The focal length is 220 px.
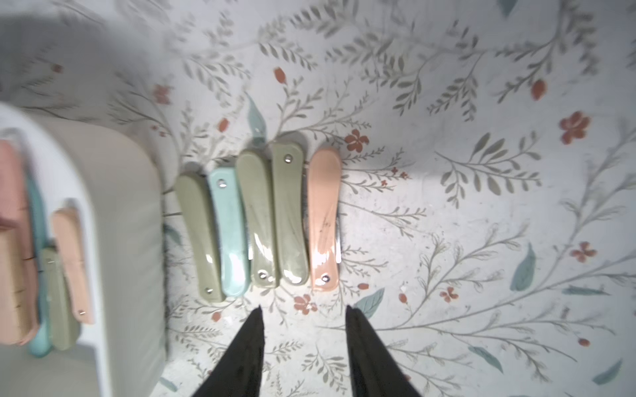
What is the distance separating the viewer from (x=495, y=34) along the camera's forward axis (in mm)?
129

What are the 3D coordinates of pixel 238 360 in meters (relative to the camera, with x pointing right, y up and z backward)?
(-0.021, -0.046, -0.066)

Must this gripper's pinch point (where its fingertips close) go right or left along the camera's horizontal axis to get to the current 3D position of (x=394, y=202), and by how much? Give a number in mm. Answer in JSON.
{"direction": "right", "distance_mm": 59}

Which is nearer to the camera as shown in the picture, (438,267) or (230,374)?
(230,374)

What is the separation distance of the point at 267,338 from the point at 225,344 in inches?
1.59

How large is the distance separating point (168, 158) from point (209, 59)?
0.240 feet

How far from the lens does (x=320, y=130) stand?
5.94 inches

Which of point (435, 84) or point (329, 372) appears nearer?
point (435, 84)

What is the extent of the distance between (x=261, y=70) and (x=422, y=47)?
10.1 cm

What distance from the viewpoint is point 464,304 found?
16.7 cm

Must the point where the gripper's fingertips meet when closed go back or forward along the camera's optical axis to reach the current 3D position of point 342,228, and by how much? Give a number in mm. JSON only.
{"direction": "forward", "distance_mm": 69}

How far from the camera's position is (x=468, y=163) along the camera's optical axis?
0.145 m

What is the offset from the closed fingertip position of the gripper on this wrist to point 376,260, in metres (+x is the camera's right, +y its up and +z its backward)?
(0.050, 0.005, -0.071)

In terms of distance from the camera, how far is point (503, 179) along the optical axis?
145 mm

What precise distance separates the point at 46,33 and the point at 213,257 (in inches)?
7.42

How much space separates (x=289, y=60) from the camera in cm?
14.3

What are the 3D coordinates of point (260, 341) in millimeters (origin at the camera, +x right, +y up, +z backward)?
(-19, -54, -88)

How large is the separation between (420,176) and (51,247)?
0.975 ft

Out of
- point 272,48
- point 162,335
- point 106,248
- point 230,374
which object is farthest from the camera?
point 162,335

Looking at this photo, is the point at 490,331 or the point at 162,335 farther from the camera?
the point at 162,335

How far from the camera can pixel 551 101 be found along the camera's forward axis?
0.435ft

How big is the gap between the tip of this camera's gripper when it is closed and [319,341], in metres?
0.115

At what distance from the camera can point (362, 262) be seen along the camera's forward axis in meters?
0.168

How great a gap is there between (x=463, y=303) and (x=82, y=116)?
314 mm

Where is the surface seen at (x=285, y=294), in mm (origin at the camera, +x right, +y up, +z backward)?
(-19, -76, -182)

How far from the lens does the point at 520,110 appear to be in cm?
13.5

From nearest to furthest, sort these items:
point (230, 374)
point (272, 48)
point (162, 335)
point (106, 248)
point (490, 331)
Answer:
point (230, 374) → point (106, 248) → point (272, 48) → point (490, 331) → point (162, 335)
